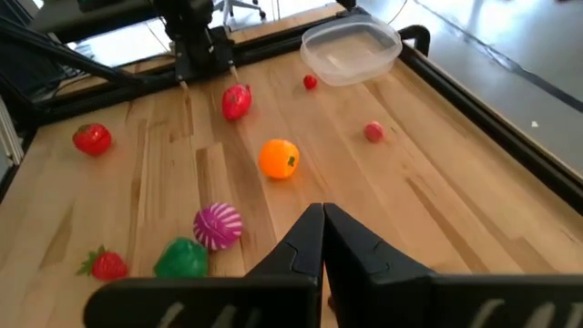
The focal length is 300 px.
Question: If this photo is mirrored horizontally, which side of the orange located at (280, 153) will the strawberry located at (104, 265) be on, left or right?
Answer: right

Question: Moving your eyes upward from the bottom of the picture, which do you hit first: the strawberry located at (104, 265) or the orange located at (280, 153)?
Answer: the strawberry

Question: Which direction word would mislead someone about where the orange located at (280, 153) is relative to the strawberry located at (104, 265), right or left?
Answer: left

